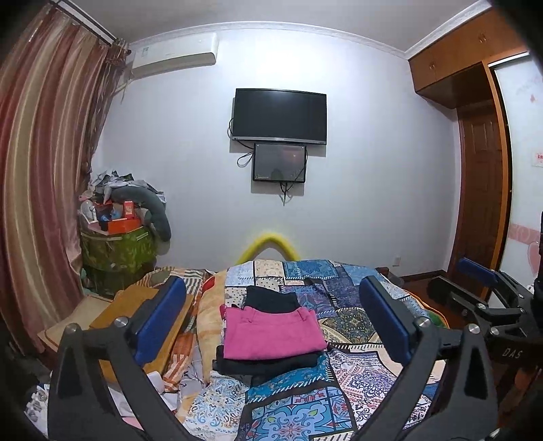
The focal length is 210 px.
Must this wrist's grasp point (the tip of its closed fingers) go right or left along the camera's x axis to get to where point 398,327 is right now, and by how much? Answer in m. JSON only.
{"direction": "right", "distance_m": 0.057}

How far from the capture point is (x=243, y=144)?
5.140ft

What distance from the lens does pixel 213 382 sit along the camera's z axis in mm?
382

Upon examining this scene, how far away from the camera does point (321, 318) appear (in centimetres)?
60.8

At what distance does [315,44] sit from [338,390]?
2.263 metres

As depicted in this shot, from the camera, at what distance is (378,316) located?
9.0 cm

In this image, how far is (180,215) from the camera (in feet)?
5.371

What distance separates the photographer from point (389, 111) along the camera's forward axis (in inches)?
61.27

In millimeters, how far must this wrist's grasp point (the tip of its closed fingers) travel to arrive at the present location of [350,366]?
447

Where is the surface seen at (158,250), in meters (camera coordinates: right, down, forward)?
(-1.031, 0.291, 1.676)

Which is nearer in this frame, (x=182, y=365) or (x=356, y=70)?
(x=182, y=365)

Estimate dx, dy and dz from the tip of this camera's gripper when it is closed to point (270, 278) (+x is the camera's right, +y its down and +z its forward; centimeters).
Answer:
(-0.9, 22.4, 74.6)

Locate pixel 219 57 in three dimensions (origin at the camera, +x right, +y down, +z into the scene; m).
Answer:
(-0.476, -1.439, 1.403)

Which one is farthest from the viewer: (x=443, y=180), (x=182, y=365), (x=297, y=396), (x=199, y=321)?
(x=443, y=180)

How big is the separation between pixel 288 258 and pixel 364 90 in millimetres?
1684

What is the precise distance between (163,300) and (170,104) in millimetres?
1913

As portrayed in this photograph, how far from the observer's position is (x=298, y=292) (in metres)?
0.824

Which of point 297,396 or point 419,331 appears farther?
point 297,396

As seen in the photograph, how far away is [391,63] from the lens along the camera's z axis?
4.766 ft

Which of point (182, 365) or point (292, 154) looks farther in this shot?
point (292, 154)

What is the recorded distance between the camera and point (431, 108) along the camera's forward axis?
155.7cm

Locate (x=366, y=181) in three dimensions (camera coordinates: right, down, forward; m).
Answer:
(0.817, -0.324, 1.664)

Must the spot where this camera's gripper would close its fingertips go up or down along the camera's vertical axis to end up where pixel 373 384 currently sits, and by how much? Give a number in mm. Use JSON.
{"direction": "down", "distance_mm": 308}

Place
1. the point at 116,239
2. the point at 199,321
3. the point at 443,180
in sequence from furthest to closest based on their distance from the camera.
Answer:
the point at 443,180, the point at 116,239, the point at 199,321

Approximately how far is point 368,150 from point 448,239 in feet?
5.099

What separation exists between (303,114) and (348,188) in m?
0.712

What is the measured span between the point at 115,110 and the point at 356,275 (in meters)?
2.427
